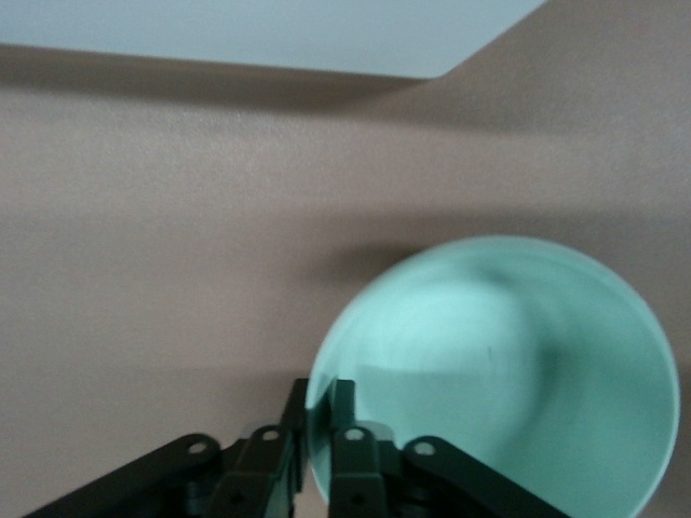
Tell me if the spot at pixel (252, 263) is beyond 7 centimetres from the camera. Return a boolean.
Answer:
true
What's the depth of the spot at pixel (5, 343) in this frame?
Answer:
about 18.0 centimetres
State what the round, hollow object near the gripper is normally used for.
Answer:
Holding food or drink.
Depth of the bowl located at (507, 368) from the viewer?
Answer:
about 18.5 centimetres
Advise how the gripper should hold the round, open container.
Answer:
Pinch its rim gently.
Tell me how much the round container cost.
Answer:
Can't tell from the photo.
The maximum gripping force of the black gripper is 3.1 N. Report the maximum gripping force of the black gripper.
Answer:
The black gripper's maximum gripping force is 3.1 N.
What's the depth of the spot at pixel (108, 208) in this frame?
Answer:
about 16.9 centimetres
